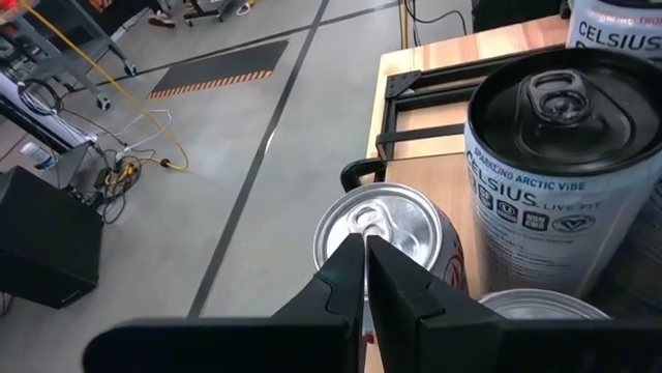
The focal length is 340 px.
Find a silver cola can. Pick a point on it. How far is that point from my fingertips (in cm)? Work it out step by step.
Where the fingertips would meet: at (365, 248), depth ≈ 11.0 cm
Silver cola can: at (385, 210), depth ≈ 14.1 cm
Ahead = object depth - fingertip depth = 14.1 - 11.0 = 3.1 cm
Right of the fingertips ≈ 1.1 cm
Down from the fingertips ≈ -1.0 cm
Total distance = sqrt(ahead^2 + right^2 + down^2) = sqrt(3.1^2 + 1.1^2 + (-1.0)^2) = 3.4 cm
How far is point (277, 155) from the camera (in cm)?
194.3
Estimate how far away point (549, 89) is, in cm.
10.5
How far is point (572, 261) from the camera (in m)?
0.120
